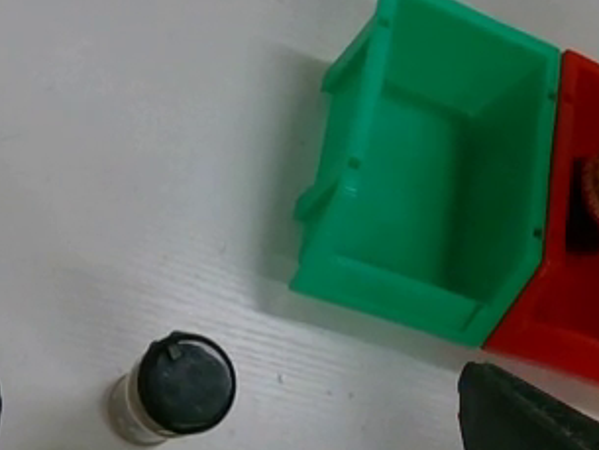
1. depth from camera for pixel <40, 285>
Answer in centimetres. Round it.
The depth is 39 centimetres.
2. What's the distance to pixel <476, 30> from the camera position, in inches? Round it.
That's 18 inches.
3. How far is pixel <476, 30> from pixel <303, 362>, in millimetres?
Just about 215 millimetres.
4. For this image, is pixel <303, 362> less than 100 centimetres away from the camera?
yes
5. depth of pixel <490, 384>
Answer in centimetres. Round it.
13 centimetres.
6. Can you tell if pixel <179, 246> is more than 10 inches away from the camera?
yes
